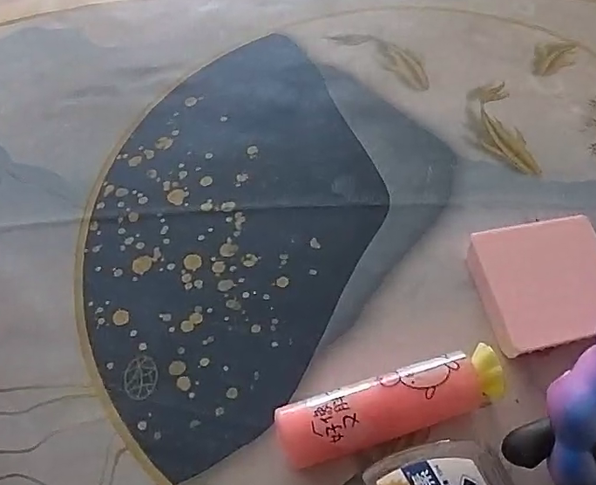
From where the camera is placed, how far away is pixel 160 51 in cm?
28.0

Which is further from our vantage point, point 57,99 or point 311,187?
point 57,99

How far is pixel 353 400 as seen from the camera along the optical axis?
0.515 ft

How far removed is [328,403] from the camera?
0.515ft

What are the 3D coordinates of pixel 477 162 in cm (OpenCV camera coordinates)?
(6.3, -2.9, 22.6)

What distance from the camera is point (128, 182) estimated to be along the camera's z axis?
23.1 cm

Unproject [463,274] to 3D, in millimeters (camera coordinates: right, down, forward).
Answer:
(51, 9, 198)

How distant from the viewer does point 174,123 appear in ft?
0.81

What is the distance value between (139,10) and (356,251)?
18.3 centimetres

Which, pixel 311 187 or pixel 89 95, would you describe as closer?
pixel 311 187

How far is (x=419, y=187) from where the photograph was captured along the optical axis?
22.0 centimetres

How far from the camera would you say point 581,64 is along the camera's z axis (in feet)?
0.86

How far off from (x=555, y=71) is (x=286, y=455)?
19.5cm

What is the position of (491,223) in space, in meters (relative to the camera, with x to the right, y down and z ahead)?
(0.063, -0.007, 0.209)

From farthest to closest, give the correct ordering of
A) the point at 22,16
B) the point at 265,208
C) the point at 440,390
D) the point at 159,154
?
1. the point at 22,16
2. the point at 159,154
3. the point at 265,208
4. the point at 440,390

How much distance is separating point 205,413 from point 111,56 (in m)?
0.18

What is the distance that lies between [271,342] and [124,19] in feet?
0.64

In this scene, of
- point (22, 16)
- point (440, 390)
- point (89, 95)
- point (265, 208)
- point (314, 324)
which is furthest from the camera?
point (22, 16)

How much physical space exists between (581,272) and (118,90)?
194 mm

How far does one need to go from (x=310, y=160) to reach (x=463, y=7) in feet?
0.41

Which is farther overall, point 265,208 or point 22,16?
point 22,16

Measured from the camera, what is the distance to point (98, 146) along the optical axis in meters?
0.24

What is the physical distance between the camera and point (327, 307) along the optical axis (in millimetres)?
193
